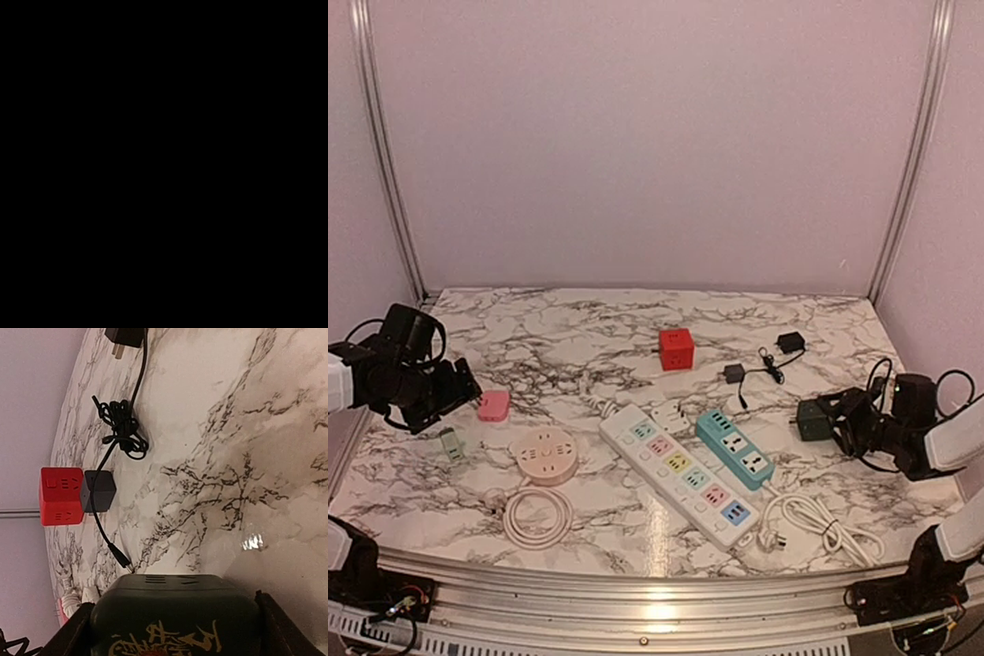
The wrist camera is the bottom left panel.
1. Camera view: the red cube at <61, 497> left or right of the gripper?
I'm going with left.
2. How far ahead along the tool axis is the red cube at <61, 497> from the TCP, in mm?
Still 223 mm.
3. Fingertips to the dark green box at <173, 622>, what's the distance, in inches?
I'd put it at 0.9 in.
